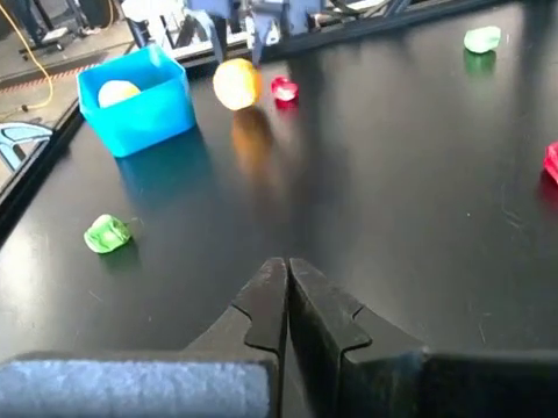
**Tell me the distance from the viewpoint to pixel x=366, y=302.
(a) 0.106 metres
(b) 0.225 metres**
b

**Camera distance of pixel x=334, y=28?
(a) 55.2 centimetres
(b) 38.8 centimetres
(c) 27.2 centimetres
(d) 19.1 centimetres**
a

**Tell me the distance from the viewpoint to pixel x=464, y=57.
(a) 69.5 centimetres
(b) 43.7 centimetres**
b

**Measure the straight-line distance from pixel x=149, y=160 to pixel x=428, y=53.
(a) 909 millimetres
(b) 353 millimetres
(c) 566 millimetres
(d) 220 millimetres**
b

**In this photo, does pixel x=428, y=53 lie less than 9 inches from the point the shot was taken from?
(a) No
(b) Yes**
a

